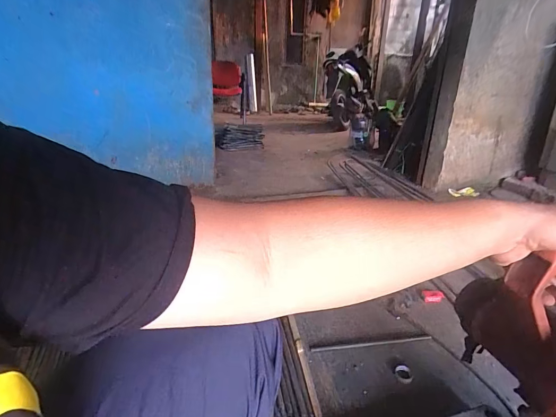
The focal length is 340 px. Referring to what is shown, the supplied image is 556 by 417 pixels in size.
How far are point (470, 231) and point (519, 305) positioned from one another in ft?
0.90

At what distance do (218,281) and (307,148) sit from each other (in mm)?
2768

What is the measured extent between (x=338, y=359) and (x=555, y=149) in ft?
5.65

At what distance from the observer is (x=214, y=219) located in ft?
0.78

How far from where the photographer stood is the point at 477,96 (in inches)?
66.98

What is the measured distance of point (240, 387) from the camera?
1.150 feet

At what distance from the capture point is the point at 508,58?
1670 mm

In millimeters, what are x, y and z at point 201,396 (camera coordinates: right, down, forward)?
(-77, 188, 338)

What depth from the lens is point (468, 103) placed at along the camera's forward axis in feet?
5.59

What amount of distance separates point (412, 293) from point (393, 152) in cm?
149.1

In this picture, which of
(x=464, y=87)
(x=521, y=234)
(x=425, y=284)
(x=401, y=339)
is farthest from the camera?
(x=464, y=87)

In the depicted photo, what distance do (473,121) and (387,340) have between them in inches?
54.56

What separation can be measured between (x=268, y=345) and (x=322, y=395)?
1.651 ft

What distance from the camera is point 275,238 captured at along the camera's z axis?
25.5 cm

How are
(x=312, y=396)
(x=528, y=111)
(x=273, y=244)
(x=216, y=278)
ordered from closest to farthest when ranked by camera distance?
(x=216, y=278), (x=273, y=244), (x=312, y=396), (x=528, y=111)

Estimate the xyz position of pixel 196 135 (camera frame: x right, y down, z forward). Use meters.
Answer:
(-0.400, -0.355, 1.638)

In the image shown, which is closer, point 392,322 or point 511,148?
point 392,322

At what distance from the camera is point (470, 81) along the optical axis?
1.66 meters

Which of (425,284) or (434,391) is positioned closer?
(434,391)

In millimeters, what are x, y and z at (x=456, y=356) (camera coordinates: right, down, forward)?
(481, 400, 910)

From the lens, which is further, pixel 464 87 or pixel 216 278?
pixel 464 87

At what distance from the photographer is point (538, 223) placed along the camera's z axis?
0.31m

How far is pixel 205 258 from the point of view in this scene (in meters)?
0.22
